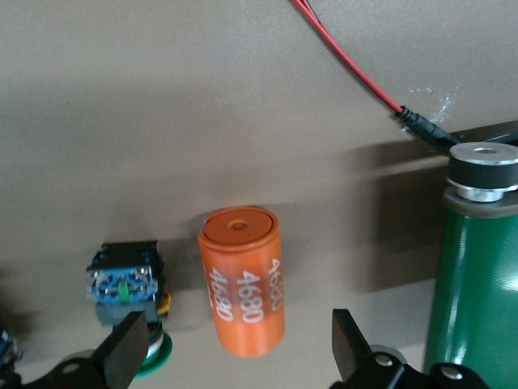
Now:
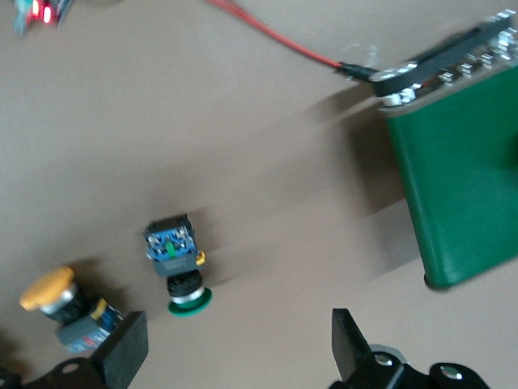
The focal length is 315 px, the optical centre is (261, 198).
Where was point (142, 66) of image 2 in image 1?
[131, 28]
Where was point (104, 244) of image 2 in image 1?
[18, 254]
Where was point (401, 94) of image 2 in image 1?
[487, 191]
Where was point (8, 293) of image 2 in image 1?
out of view
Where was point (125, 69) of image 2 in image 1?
[105, 23]
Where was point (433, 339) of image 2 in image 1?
out of view
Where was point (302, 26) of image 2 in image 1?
[371, 43]
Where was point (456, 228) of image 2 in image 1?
[481, 358]
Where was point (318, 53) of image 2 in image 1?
[379, 85]
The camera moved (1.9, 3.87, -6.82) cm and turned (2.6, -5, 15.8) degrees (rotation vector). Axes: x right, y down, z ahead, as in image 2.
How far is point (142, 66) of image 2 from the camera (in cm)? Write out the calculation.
In image 1: (131, 28)
Lens distortion: small
With the camera's turn undone = (131, 28) rotated by (-2.6, 5, -15.8) degrees = (127, 87)
Disparity in y = 87 − 66 = 21 px
Pixels from centre = 87 − 198 = -111 px
Depth = (focal length × move down − pixels from centre × move ahead) / disparity = (315 × 3.87 − (-111) × (-6.82)) / 21 = (1219.05 − 757.02) / 21 = 462.03 / 21 = 22.0 cm
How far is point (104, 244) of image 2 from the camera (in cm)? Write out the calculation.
In image 1: (18, 254)
Lens distortion: small
With the camera's turn undone = (18, 254) rotated by (-2.6, 5, -15.8) degrees = (81, 323)
Disparity in y = 323 − 244 = 79 px
Pixels from centre = 323 − 198 = 125 px
Depth = (focal length × move down − pixels from centre × move ahead) / disparity = (315 × 3.87 − 125 × (-6.82)) / 79 = (1219.05 − (-852.5)) / 79 = 2071.55 / 79 = 26.2 cm
